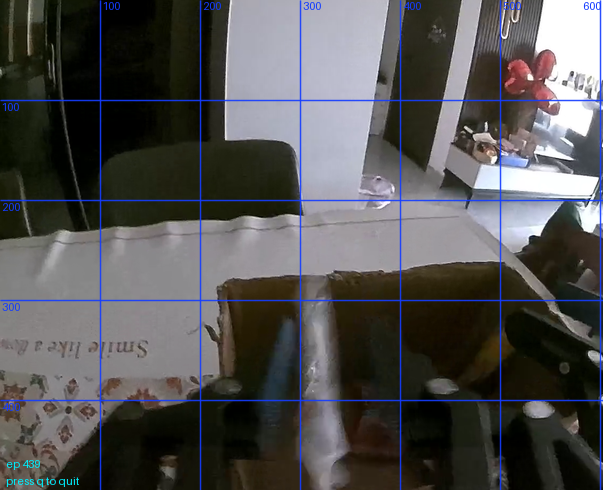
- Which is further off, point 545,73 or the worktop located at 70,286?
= point 545,73
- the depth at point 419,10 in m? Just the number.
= 2.42
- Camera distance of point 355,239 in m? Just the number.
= 0.52
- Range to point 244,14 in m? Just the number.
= 0.93
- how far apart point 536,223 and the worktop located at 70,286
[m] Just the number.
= 2.87
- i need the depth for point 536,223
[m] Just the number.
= 2.16
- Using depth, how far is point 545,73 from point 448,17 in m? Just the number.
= 0.95
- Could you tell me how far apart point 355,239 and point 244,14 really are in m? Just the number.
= 0.94
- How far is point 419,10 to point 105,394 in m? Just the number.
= 3.49
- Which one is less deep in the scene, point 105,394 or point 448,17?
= point 105,394
